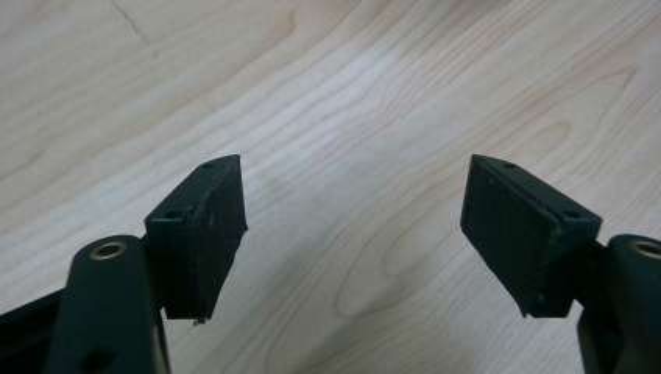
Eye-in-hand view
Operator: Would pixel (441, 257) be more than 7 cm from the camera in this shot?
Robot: Yes.
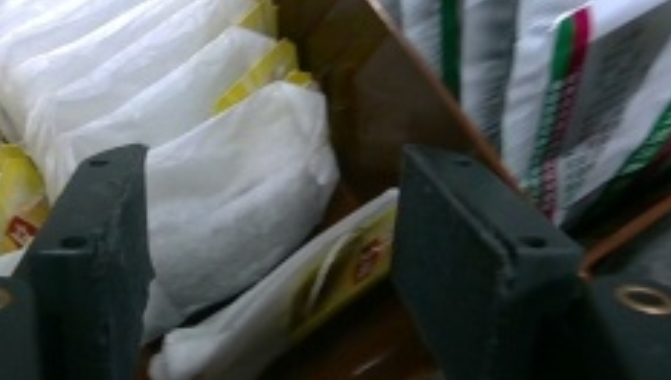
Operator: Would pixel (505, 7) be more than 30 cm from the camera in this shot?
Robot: No.
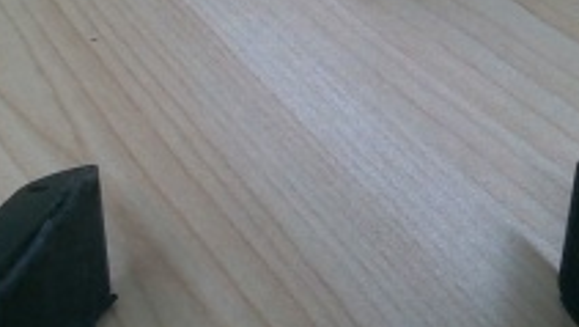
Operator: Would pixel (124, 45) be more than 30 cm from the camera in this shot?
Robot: No.
